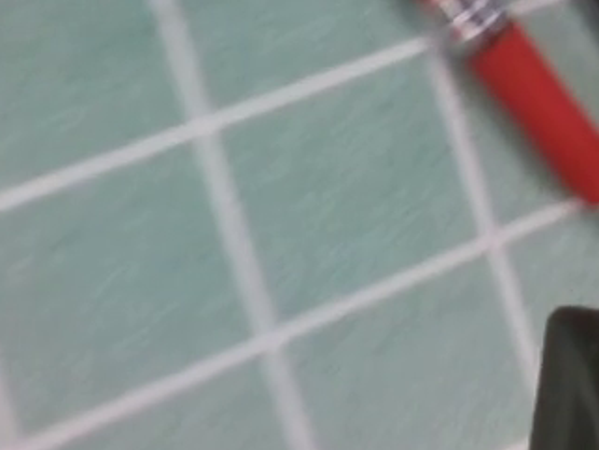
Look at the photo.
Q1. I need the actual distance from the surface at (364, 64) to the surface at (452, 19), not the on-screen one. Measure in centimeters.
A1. 2 centimeters

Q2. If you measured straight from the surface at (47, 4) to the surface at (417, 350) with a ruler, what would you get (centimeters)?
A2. 10 centimeters

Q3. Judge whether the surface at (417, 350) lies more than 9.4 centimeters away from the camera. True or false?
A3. True

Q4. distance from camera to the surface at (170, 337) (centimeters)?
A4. 20 centimeters

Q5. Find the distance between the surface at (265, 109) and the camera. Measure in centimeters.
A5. 21 centimeters

